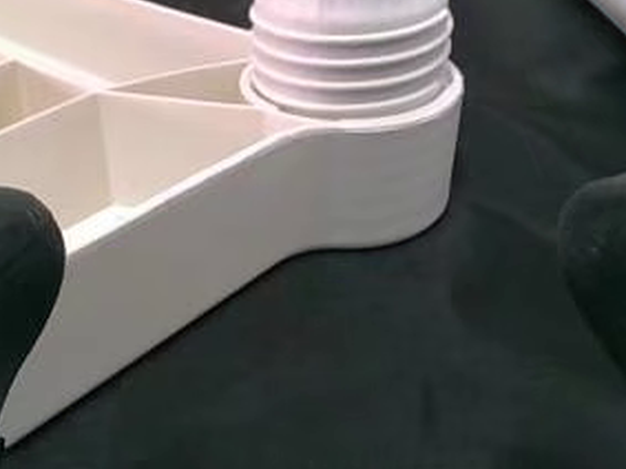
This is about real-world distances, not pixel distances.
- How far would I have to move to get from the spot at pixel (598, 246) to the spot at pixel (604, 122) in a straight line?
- 19.0 cm
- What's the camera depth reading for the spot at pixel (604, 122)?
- 27.5 cm
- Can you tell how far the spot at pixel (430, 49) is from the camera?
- 19.3 cm
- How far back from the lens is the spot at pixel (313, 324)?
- 19.4 cm
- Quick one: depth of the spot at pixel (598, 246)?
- 9.7 cm
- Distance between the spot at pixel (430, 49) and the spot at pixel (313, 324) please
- 6.4 cm
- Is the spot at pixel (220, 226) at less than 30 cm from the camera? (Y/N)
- Y
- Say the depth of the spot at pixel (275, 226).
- 19.8 cm
